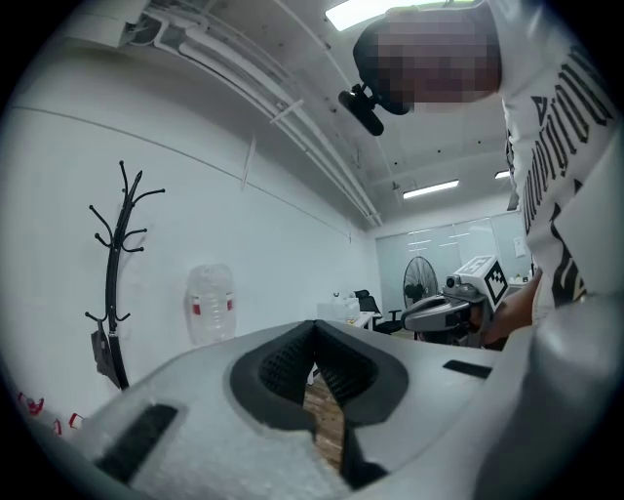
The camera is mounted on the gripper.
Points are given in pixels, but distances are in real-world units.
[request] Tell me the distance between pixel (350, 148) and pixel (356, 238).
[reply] Somewhere around 75.9 in.
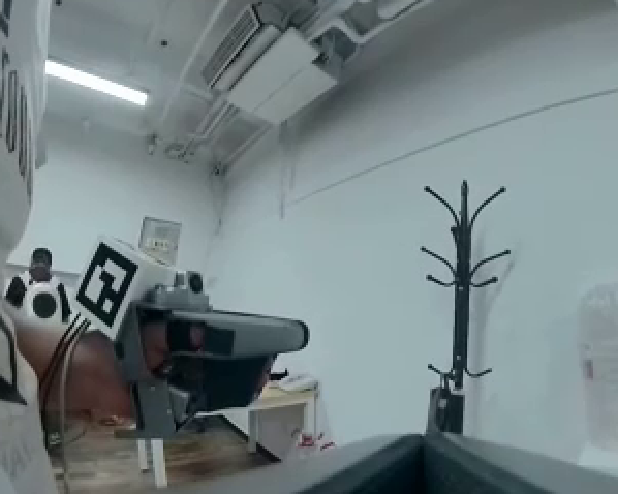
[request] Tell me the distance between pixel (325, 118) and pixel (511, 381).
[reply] Somewhere around 95.6 in.
